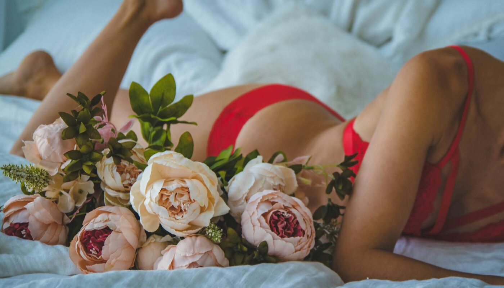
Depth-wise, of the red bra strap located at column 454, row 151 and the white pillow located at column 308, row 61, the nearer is the red bra strap.
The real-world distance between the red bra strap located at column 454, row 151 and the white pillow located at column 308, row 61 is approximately 0.63 m.
